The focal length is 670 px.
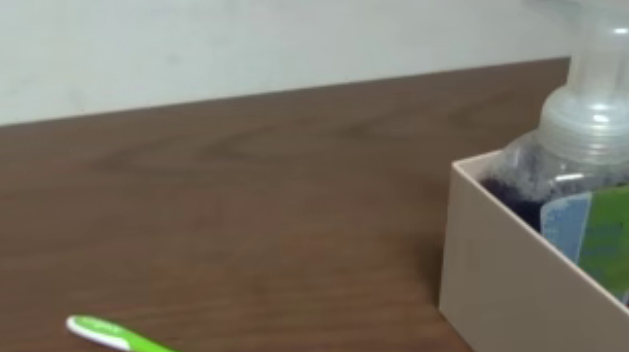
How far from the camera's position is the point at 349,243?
0.422 m

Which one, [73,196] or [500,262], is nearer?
[500,262]

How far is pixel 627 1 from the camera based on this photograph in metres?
0.677

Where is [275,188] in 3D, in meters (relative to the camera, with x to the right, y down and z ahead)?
(-0.029, 0.009, 0.482)

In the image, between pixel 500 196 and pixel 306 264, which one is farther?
pixel 306 264

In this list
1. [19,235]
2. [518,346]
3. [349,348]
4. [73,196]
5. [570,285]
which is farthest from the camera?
[73,196]

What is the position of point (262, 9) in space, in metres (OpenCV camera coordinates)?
(-0.046, -0.148, 0.594)

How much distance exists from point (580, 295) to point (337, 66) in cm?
43.1

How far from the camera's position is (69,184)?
497 mm

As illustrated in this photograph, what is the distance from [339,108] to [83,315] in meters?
0.317

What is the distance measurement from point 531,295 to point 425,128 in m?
0.301

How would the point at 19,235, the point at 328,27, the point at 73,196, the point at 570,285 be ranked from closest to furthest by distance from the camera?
the point at 570,285, the point at 19,235, the point at 73,196, the point at 328,27

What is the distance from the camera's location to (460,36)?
0.653m

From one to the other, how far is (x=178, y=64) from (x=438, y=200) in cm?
27.6

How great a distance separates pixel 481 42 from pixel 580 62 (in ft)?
1.321

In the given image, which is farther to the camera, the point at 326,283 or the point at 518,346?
the point at 326,283

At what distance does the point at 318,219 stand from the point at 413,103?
199 millimetres

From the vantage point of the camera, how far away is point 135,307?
1.225 ft

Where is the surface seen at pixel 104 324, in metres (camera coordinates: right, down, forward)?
(-0.111, 0.078, 0.348)

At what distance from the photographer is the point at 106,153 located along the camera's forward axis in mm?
539

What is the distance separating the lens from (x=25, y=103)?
58.9cm

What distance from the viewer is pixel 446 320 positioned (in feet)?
1.180

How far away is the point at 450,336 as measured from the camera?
0.348 m
